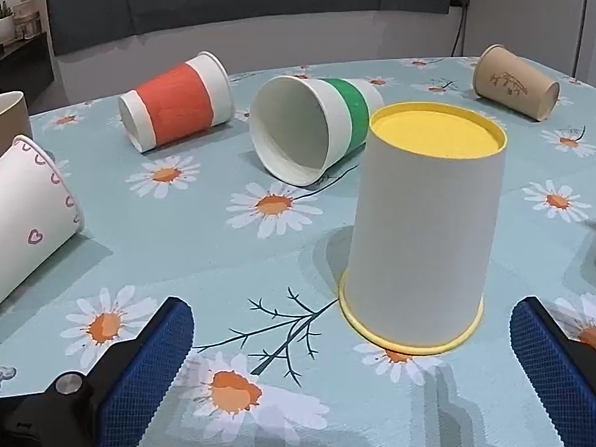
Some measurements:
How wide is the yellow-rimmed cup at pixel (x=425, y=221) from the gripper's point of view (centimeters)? Around 5.6 cm.
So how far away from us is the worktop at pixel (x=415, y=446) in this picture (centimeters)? Around 12.5 cm.
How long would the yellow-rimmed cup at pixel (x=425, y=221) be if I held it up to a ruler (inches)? Around 4.3 in.
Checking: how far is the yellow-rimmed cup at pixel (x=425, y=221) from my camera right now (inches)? Around 5.3 in.
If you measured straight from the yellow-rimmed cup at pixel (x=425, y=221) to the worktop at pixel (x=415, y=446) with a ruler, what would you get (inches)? Around 3.4 in.
